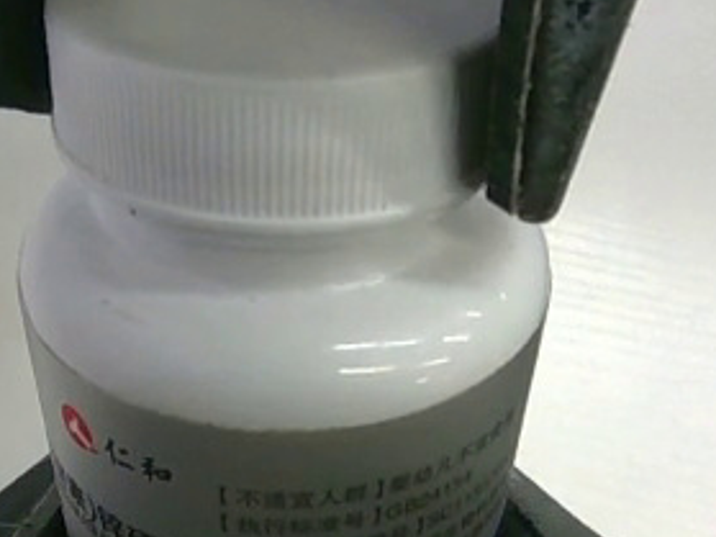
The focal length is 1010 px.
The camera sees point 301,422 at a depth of 7.7 cm.
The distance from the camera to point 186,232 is 7.4 cm.
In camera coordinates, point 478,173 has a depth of 7.9 cm.
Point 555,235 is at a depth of 33.5 cm.
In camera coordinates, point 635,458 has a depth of 32.3 cm.
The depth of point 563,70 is 6.6 cm.
